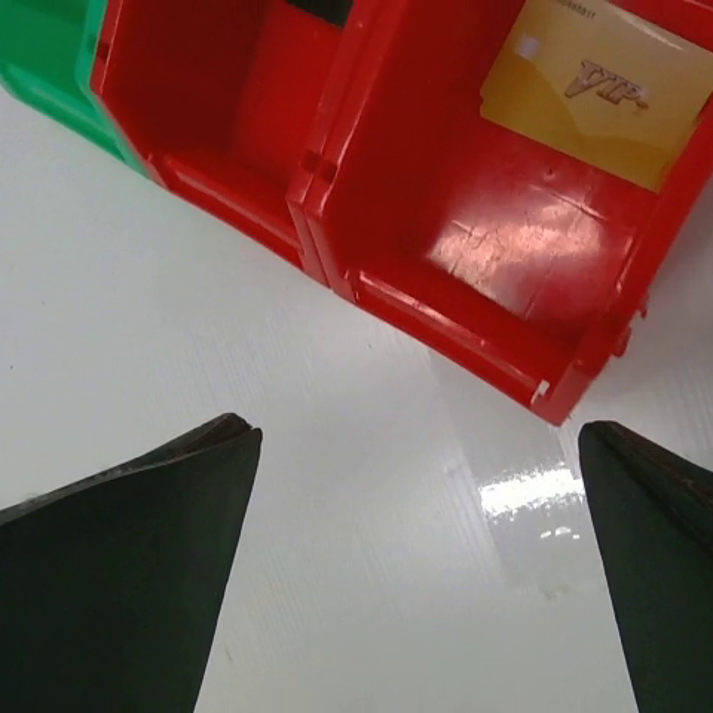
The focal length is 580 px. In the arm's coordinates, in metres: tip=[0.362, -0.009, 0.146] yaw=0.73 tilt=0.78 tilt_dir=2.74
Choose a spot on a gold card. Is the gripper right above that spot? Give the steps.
Gold card: pixel (590, 80)
Going straight down, the gripper lands at: (512, 365)
Error right in the image ≈ 0.020 m
Error up in the image ≈ 0.115 m
Image right, in the arm's axes = (cos(yaw), sin(yaw)) = (cos(0.73), sin(0.73)) = (0.745, 0.667)
Image up, in the arm's axes = (-sin(yaw), cos(yaw)) = (-0.667, 0.745)
Move = error right × image right + error up × image up = 0.020 × (0.745, 0.667) + 0.115 × (-0.667, 0.745) = (-0.062, 0.099) m
New position = tip + move = (0.362, -0.009) + (-0.062, 0.099) = (0.300, 0.090) m
Length of the move = √((-0.062)² + 0.099²) = 0.117 m
Lined up (within 0.02 m)? 0.117 ≥ 0.02, so no
